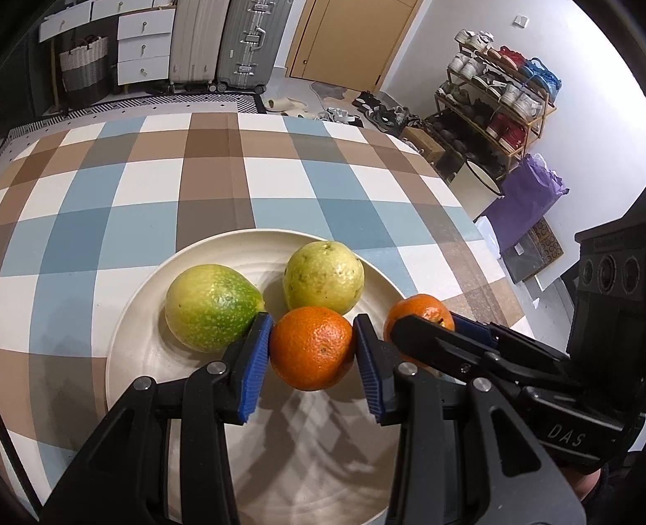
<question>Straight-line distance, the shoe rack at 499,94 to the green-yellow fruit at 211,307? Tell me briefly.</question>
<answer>roughly 70.5 inches</answer>
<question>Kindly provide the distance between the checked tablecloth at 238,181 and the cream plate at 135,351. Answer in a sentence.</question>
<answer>I'd say 7.9 inches.</answer>
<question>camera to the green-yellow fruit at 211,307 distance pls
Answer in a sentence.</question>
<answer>It's 4.8 inches away.</answer>
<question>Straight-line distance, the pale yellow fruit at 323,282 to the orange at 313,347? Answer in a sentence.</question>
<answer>That's roughly 2.2 inches.</answer>
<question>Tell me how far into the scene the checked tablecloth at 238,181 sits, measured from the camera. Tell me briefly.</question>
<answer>10.1 inches, roughly.</answer>
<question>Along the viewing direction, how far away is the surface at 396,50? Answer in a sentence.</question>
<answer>The camera is 81.7 inches from the surface at 396,50.</answer>
